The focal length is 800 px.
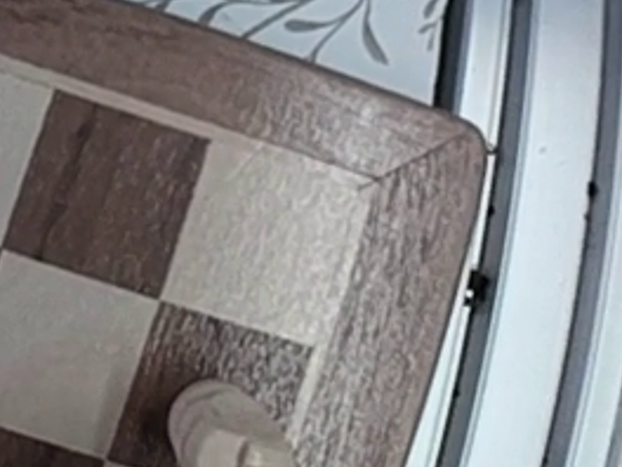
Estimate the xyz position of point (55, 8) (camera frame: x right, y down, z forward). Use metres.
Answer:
(-0.047, -0.042, 0.139)

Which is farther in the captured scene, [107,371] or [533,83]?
[533,83]

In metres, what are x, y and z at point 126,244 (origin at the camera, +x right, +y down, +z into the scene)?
(-0.033, 0.002, 0.140)

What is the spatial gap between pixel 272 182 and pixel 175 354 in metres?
0.036

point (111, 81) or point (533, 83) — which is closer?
point (111, 81)

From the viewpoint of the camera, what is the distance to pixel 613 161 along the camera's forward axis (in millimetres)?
197

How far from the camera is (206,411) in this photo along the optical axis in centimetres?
12.0

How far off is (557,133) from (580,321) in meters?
0.046

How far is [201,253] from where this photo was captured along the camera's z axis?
14.3 centimetres

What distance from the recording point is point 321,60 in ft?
0.586

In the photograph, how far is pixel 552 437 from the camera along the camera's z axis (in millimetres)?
189

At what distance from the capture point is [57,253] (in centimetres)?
13.6

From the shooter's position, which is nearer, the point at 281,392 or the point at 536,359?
the point at 281,392

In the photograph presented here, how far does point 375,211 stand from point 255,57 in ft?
0.121

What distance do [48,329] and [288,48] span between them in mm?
83

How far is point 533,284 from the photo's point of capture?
189 millimetres

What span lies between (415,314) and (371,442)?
1.00 inches

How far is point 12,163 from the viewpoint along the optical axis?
0.135 meters

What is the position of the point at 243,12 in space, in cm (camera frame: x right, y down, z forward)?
(-1.4, -4.9, 17.5)

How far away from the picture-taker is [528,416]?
18.6 centimetres

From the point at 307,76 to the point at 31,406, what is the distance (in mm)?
79
